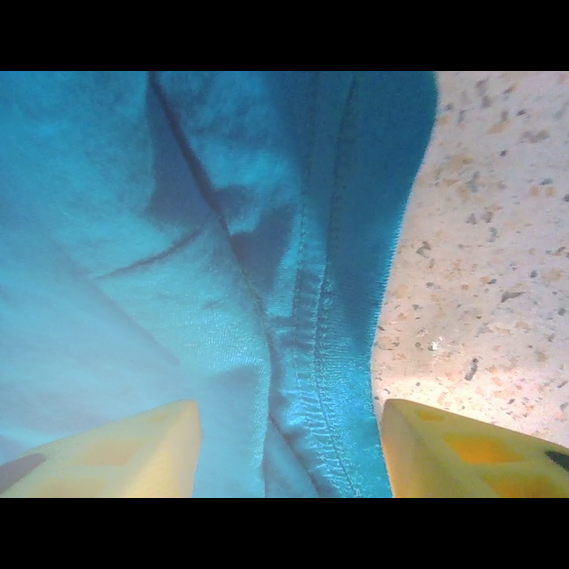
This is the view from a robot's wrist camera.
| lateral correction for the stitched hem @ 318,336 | Right by 0.7 cm |
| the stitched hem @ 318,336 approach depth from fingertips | 1.1 cm |
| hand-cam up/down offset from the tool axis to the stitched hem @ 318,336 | Up by 1.9 cm |
